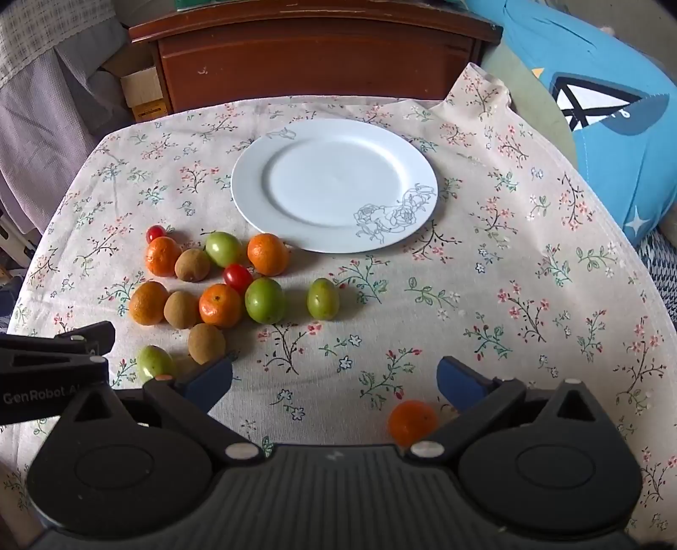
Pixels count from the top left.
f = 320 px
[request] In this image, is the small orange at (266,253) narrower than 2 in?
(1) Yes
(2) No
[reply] (1)
